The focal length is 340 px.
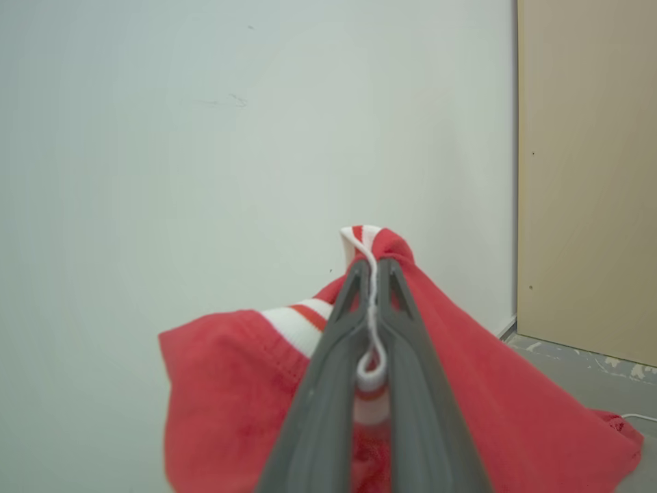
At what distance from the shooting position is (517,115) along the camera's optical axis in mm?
1074

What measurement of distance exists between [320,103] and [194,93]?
0.219 m

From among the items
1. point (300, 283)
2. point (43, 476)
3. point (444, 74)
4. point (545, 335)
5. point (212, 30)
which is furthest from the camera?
point (545, 335)

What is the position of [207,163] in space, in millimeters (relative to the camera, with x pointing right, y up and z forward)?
(-173, 121, 507)

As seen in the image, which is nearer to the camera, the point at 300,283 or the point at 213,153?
the point at 213,153

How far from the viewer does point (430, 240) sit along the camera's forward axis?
847 millimetres

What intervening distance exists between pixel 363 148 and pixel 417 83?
0.797 feet

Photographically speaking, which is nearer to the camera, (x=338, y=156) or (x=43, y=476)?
(x=43, y=476)

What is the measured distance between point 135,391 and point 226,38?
511 millimetres

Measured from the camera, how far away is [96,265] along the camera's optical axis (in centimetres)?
42.7

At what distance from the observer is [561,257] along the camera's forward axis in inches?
40.86

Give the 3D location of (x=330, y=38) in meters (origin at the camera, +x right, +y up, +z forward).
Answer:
(0.006, 0.382, 0.618)

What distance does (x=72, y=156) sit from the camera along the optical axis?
1.353 ft

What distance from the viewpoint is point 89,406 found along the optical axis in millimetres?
420

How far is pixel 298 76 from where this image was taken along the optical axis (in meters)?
0.586

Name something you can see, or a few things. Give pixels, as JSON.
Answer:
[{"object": "white cord", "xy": [374, 329]}]

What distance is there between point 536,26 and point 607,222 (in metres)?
0.637

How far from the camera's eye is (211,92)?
0.504 metres
